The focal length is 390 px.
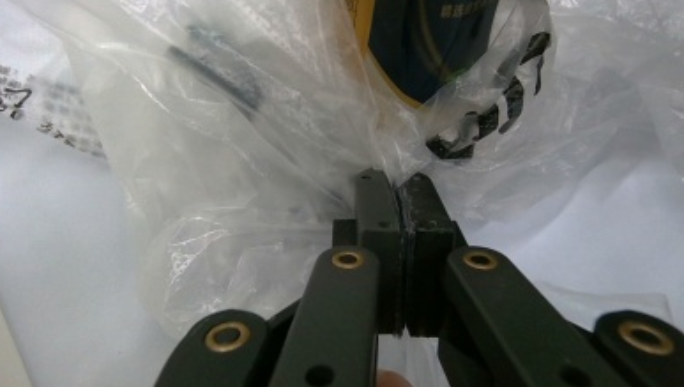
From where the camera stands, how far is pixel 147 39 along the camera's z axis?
0.17 meters

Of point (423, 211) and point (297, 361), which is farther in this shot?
point (423, 211)

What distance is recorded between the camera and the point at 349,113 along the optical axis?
0.434 feet

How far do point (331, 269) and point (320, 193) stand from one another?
0.232 feet

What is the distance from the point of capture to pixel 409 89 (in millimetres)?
121

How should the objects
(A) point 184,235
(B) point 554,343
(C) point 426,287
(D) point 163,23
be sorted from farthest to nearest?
(D) point 163,23 → (A) point 184,235 → (C) point 426,287 → (B) point 554,343

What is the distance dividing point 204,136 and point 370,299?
0.398 ft

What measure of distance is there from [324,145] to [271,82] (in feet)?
0.12

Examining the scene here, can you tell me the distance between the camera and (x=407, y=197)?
0.10 metres

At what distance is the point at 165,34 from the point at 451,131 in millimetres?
133

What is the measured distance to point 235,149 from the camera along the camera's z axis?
0.513 feet

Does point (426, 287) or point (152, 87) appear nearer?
point (426, 287)

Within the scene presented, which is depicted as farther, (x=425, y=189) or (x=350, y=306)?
(x=425, y=189)

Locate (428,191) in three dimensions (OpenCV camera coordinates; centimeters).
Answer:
(2.3, 0.0, 10.1)

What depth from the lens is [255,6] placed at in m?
0.16

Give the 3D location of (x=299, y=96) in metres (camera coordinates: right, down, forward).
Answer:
(-0.016, -0.037, 0.145)

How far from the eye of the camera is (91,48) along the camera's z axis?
0.17 meters

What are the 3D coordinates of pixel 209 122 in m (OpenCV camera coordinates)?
(-0.055, -0.029, 0.160)

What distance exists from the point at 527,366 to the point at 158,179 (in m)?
0.15

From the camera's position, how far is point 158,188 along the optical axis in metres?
0.15

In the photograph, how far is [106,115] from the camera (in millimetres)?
164

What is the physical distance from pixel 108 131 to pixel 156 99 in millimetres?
24

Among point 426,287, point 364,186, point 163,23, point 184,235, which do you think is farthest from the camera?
point 163,23
